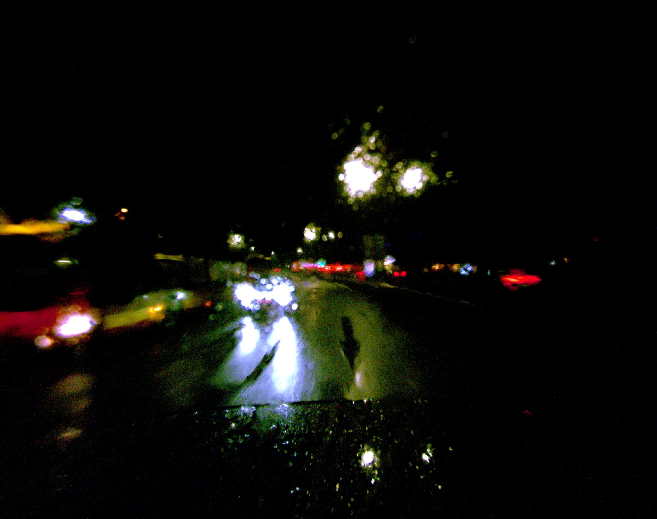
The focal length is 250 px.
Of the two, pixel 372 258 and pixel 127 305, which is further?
pixel 372 258

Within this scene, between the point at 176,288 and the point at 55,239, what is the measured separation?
3051mm

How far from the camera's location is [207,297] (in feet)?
32.4

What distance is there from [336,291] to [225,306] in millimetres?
10508

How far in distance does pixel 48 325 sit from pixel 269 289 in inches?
239

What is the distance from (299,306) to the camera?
12.4 m

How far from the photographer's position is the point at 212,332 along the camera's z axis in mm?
7613

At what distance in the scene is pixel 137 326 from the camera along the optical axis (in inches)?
248

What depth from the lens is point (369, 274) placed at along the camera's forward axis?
114 ft

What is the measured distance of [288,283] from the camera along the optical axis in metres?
10.3

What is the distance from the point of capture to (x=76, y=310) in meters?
4.97

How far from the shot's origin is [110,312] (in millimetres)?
5518

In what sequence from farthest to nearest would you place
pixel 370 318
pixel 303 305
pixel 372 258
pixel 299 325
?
pixel 372 258 > pixel 303 305 > pixel 370 318 > pixel 299 325

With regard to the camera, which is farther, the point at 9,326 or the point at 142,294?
the point at 142,294

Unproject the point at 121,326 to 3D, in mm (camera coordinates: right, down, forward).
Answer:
(-4683, 1512, 5825)

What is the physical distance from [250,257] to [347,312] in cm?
803

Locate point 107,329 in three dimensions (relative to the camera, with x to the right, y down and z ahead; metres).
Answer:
(-4.68, 1.48, 5.48)

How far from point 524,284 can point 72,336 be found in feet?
59.2

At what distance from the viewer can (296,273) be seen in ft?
254

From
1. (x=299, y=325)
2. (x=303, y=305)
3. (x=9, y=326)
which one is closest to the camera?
(x=9, y=326)

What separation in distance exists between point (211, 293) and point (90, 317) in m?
5.06

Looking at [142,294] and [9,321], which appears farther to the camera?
[142,294]

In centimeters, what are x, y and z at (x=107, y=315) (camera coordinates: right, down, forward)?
(-470, 120, 551)
